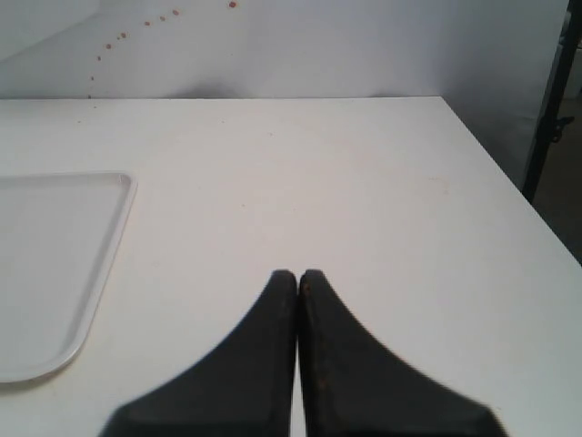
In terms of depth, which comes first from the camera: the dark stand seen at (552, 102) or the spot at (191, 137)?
the spot at (191, 137)
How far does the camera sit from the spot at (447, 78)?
about 743 millimeters
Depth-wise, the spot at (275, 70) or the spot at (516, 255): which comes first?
the spot at (516, 255)
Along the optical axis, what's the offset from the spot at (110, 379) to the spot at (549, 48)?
about 402 millimeters
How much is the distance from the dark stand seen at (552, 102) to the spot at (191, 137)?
about 608 millimeters
